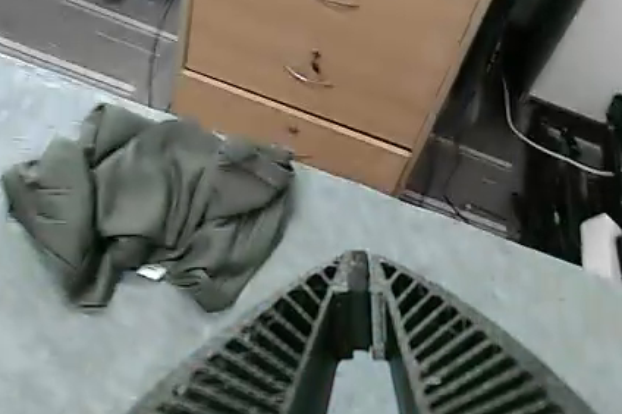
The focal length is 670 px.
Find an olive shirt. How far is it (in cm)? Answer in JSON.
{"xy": [150, 195], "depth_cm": 50.8}
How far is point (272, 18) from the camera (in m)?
1.222
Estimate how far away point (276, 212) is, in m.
0.548
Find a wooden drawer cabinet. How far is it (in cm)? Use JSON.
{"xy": [326, 28], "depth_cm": 121.8}
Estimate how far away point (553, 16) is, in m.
1.687
